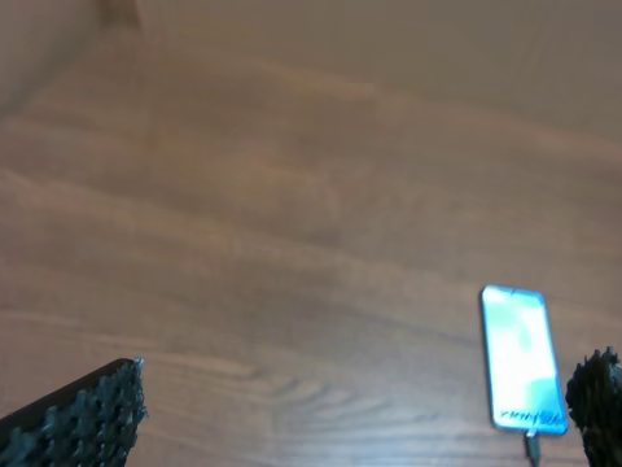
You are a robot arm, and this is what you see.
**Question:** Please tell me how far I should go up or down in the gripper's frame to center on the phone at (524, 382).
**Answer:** down by 261 millimeters

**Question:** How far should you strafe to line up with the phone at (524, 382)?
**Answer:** right by 187 millimeters

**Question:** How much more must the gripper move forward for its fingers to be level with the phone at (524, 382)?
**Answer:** around 257 millimeters

